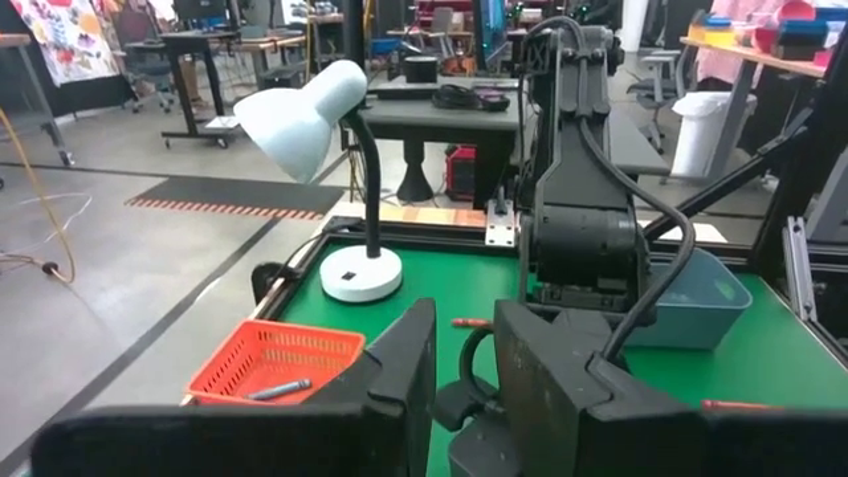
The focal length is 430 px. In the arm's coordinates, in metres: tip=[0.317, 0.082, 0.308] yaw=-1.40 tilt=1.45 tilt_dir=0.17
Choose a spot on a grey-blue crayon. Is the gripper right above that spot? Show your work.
Grey-blue crayon: pixel (293, 386)
Spot straight below the gripper: below the picture
Offset right in the picture ≈ -0.165 m
Offset up in the picture ≈ 0.265 m
Picture right, in the arm's axes = (cos(yaw), sin(yaw)) = (cos(-1.40), sin(-1.40)) = (0.170, -0.985)
Picture up, in the arm's axes = (-sin(yaw), cos(yaw)) = (0.985, 0.170)
Move = offset right · picture right + offset up · picture up = -0.165 · (0.170, -0.985) + 0.265 · (0.985, 0.170) = (0.233, 0.208) m
Target = tip + move = (0.317, 0.082) + (0.233, 0.208) = (0.550, 0.290) m
Distance to move = √(0.233² + 0.208²) = 0.312 m
Lined up (within 0.02 m)? 0.312 ≥ 0.02, so no
